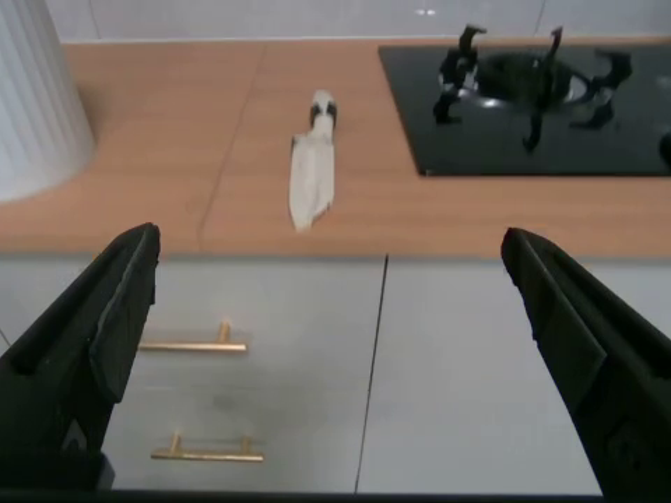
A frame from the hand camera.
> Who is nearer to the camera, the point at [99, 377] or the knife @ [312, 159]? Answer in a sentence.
Of the point at [99, 377] and the knife @ [312, 159], the camera is closer to the point at [99, 377].
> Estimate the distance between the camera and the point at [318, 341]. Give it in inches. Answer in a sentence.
The distance between the lens and the point at [318, 341] is 18.4 inches.
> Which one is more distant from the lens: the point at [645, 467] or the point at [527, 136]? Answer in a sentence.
Of the point at [645, 467] and the point at [527, 136], the one sitting further away is the point at [527, 136].
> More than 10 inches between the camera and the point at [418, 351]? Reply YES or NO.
YES
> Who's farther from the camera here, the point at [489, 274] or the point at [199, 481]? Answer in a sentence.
Comparing the point at [199, 481] and the point at [489, 274], the more distant object is the point at [199, 481].
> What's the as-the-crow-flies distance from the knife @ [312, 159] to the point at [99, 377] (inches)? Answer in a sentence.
Measured point to point, the knife @ [312, 159] and the point at [99, 377] are 14.1 inches apart.
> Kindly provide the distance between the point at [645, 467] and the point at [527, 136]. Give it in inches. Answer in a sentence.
In the real scene, the point at [645, 467] and the point at [527, 136] are separated by 18.7 inches, point to point.
